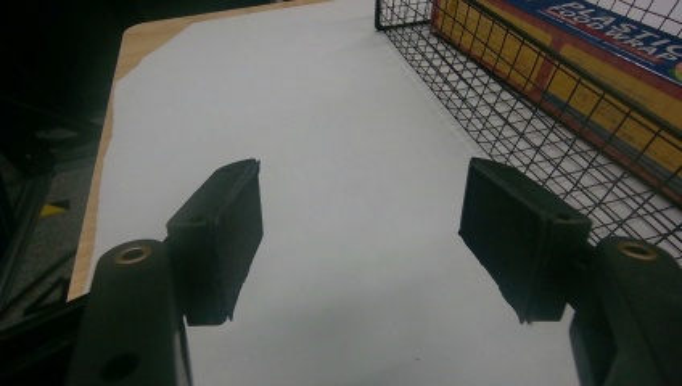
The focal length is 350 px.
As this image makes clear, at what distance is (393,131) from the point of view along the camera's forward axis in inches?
9.64

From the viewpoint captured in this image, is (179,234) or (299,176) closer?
(179,234)

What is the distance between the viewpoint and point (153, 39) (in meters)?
0.392

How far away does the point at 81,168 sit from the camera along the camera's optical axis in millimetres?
1179

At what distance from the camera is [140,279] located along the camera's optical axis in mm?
63

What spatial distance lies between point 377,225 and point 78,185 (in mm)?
1282

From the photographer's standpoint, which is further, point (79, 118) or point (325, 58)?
point (79, 118)

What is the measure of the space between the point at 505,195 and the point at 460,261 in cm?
9.7

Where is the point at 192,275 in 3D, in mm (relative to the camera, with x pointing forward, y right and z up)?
(74, -32, -18)

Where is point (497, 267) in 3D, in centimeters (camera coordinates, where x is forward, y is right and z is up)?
(9.0, 4.1, -1.9)

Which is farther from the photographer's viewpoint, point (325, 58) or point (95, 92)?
point (95, 92)

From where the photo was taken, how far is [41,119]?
1128mm

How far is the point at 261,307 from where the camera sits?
0.160 metres

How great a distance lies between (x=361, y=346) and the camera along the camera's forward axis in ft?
0.482

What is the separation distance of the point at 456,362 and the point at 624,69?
185 millimetres

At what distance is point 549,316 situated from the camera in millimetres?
79

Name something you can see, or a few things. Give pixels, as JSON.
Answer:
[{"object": "basket", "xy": [513, 121]}]
